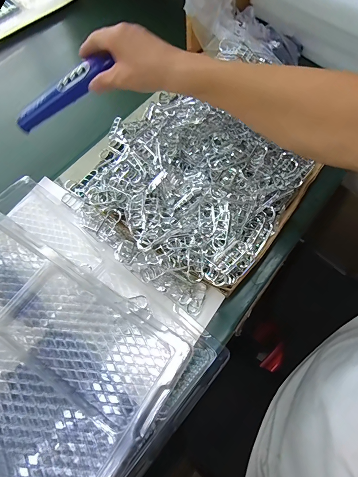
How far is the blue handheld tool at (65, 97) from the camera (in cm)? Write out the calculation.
Edge pixels: (21, 129), (110, 55)
True size across the view ≈ 16.6 cm
Size in pixels = √((110 − 21)² + (129 − 55)²) = 116 px
Focal length ≈ 290 px
Depth = focal length × true size ÷ size in pixels = 290 × 16.6 ÷ 116 = 41.5 cm
